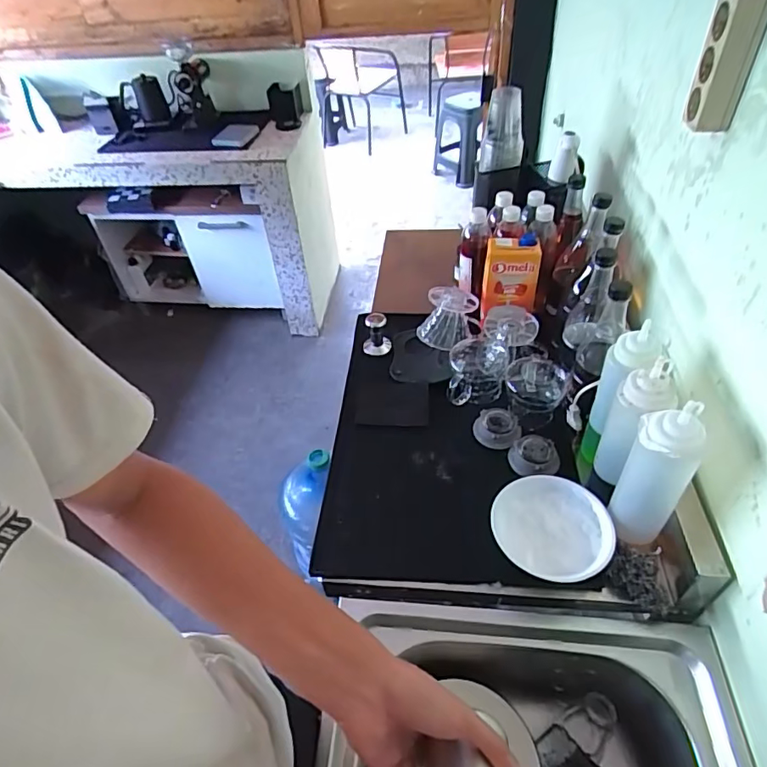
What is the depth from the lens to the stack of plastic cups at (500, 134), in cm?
112.1
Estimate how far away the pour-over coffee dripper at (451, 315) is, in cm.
104.0
